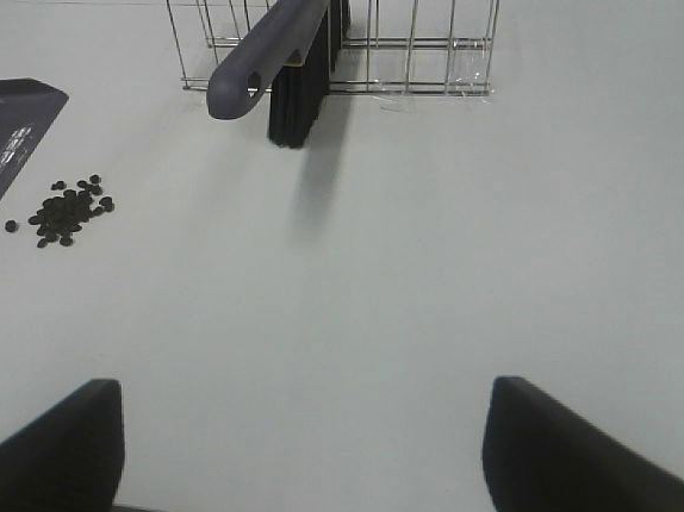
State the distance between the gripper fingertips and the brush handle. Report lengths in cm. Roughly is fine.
30
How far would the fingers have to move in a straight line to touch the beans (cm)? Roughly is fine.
42
